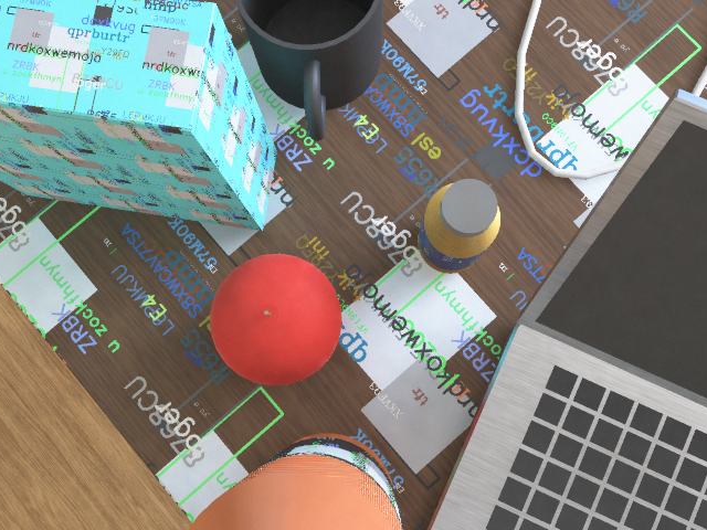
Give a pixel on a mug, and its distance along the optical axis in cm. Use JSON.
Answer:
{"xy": [331, 60], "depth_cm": 46.4}

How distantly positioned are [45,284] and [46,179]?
0.09 metres

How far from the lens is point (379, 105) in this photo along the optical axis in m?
0.54

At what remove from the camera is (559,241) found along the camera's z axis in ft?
1.73

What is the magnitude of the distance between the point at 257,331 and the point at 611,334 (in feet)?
0.70

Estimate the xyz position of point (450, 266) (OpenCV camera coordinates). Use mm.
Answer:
(61, 1, 495)

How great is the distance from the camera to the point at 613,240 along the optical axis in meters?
0.42

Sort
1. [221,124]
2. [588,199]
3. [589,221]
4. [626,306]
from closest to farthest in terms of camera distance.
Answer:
1. [221,124]
2. [589,221]
3. [626,306]
4. [588,199]

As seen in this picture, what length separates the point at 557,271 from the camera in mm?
456

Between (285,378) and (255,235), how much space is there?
0.372 ft

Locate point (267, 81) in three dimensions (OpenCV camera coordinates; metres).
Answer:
(-0.058, -0.125, 0.534)

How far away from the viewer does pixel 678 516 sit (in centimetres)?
48.7

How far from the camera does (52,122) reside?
13.43 inches

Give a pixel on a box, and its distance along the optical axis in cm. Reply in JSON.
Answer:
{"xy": [84, 101], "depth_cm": 32.4}

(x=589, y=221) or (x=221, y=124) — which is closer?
(x=221, y=124)

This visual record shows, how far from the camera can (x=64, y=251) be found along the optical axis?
53.4cm

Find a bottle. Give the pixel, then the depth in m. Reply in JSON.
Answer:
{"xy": [458, 225], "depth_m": 0.421}

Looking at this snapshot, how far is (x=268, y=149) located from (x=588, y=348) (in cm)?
24.0

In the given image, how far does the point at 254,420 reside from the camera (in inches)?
20.24

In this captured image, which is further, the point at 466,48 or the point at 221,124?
the point at 466,48
